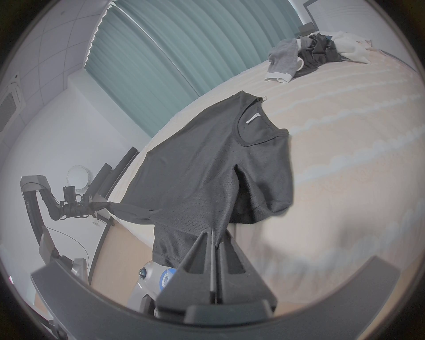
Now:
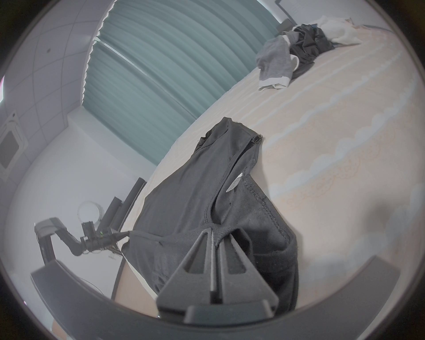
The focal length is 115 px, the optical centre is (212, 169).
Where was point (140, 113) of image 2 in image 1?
[144, 81]
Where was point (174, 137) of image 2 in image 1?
[174, 111]
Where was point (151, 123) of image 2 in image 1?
[154, 94]
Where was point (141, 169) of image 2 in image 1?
[136, 139]
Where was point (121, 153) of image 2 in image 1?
[117, 120]
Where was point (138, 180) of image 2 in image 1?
[131, 149]
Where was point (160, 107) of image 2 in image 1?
[166, 79]
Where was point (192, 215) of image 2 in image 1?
[194, 162]
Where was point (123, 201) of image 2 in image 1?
[113, 168]
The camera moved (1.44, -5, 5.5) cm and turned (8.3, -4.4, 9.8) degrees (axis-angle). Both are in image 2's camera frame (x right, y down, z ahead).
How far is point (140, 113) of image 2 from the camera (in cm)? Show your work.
Same point in image 1: (144, 81)
Lens distortion: too large to triangulate
Depth: about 165.3 cm
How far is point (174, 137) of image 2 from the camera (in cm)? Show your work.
Same point in image 1: (174, 111)
Lens distortion: too large to triangulate
Depth: about 196.8 cm
